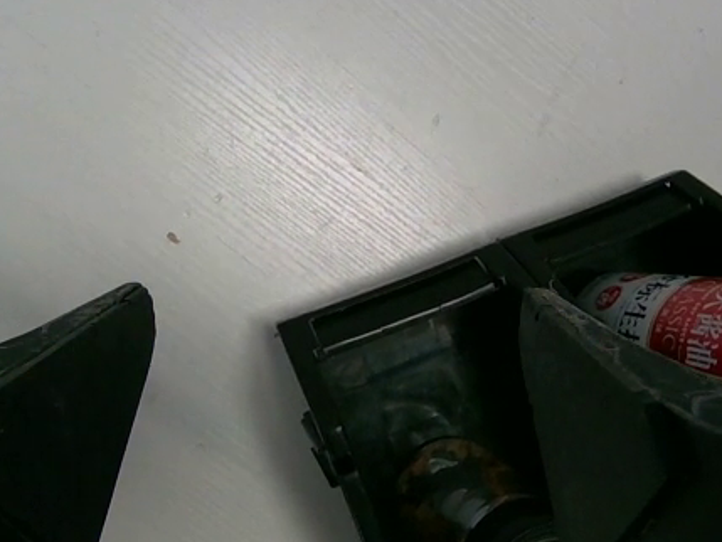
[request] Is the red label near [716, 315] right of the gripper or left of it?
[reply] Right.
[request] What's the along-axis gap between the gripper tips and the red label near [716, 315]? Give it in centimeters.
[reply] About 5.4cm.
